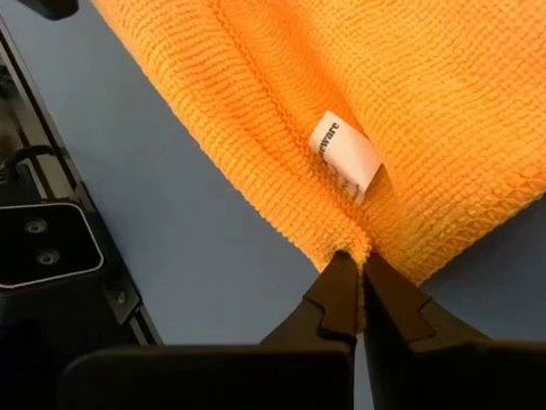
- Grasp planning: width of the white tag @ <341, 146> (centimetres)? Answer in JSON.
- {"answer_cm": 1.5}
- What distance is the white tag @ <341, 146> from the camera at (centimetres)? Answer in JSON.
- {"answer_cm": 11.4}
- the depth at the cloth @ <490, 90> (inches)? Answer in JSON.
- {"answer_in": 3.7}
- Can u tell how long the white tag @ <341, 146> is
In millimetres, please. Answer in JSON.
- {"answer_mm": 26}
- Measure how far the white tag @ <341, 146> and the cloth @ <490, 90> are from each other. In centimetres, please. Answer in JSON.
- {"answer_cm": 4.4}
